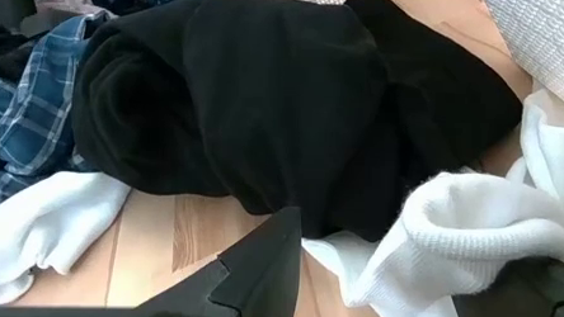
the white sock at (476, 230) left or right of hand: right
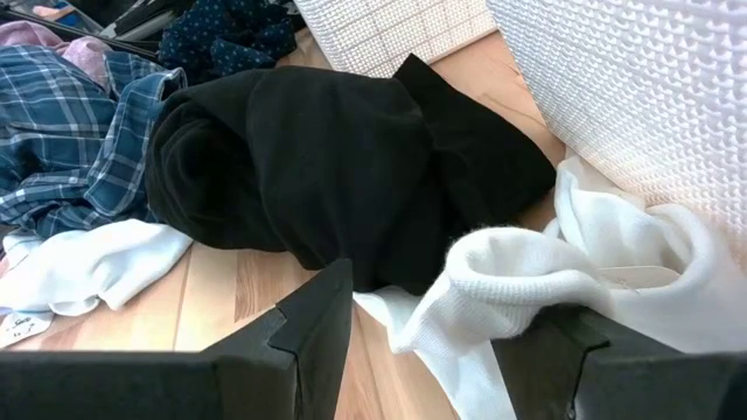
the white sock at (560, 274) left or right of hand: right
